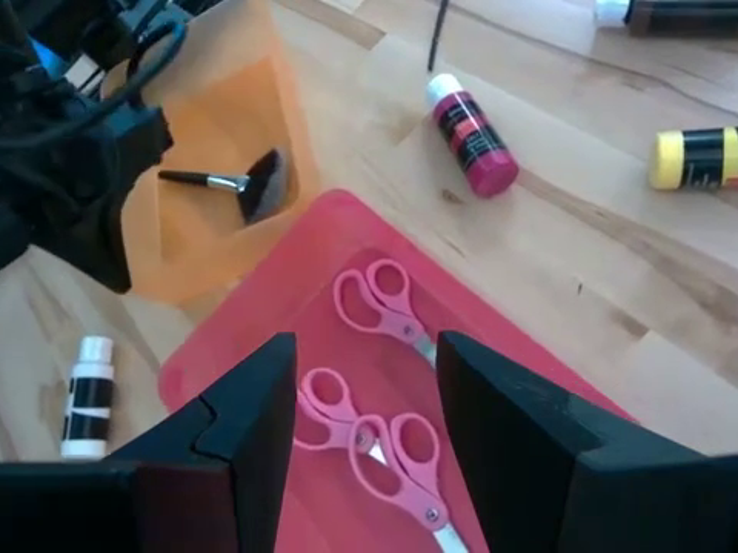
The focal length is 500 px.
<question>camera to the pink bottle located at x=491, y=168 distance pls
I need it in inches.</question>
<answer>Roughly 13.0in from the viewpoint.</answer>
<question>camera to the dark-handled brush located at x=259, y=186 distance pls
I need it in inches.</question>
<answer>Roughly 16.8in from the viewpoint.</answer>
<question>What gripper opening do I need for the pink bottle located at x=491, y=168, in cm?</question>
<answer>It measures about 2.8cm.</answer>
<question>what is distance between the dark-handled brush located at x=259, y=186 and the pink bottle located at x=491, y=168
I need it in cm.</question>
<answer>19.2cm</answer>
